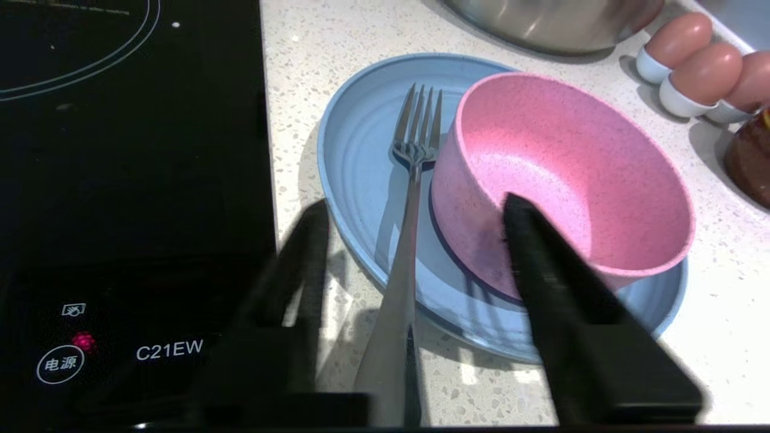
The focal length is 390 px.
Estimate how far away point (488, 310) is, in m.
0.181
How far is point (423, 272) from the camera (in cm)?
18.5
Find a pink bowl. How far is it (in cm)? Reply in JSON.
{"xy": [571, 174], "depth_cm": 24.3}
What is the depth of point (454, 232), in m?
0.181
